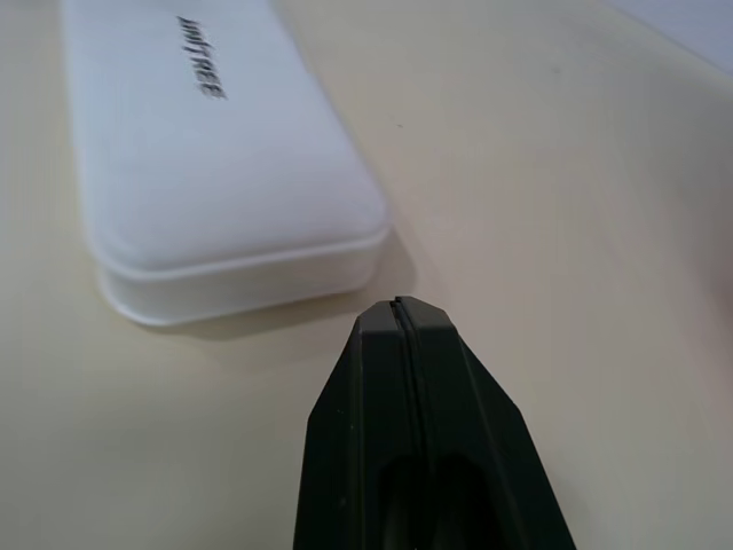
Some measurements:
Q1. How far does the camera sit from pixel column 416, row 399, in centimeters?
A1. Approximately 6.2 centimeters

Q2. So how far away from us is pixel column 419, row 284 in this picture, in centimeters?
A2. Approximately 15.6 centimeters

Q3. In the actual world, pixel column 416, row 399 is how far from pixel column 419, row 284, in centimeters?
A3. Approximately 9.6 centimeters

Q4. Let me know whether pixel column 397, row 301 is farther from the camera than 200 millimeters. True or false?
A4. False

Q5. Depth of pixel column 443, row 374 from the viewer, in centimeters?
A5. Approximately 6.5 centimeters

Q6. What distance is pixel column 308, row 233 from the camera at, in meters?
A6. Approximately 0.108 meters

